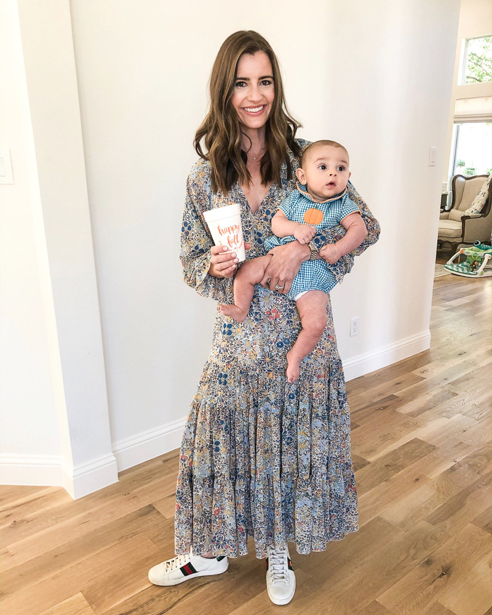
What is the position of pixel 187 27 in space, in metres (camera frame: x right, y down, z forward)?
(-0.22, -1.05, 1.98)

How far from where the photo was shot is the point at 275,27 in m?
2.26

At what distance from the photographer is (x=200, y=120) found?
2104 millimetres

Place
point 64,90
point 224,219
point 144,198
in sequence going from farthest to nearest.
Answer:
point 144,198
point 64,90
point 224,219

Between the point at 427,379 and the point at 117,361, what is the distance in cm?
187

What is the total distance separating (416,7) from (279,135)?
2.04 metres

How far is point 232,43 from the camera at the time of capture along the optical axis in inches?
48.8

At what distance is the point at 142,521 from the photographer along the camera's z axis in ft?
6.22

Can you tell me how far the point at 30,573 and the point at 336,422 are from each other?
1.09 meters

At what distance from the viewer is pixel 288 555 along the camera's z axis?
1.62m

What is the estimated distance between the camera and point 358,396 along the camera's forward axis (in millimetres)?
2861

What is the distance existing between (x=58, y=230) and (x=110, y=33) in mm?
703

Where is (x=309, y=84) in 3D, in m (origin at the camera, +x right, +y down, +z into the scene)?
(0.30, -1.03, 2.44)

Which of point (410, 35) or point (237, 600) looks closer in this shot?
point (237, 600)

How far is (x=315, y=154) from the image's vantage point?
128cm

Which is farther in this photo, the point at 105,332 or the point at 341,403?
the point at 105,332

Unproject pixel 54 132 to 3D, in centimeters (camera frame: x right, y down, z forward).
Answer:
(-62, -57, 171)

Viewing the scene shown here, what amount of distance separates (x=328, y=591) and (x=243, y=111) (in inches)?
54.7

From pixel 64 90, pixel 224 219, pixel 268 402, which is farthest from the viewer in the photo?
pixel 64 90

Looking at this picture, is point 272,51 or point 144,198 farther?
point 144,198

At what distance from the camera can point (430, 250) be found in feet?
11.2

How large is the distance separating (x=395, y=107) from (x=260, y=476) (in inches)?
88.4

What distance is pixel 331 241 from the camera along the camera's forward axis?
1332 mm
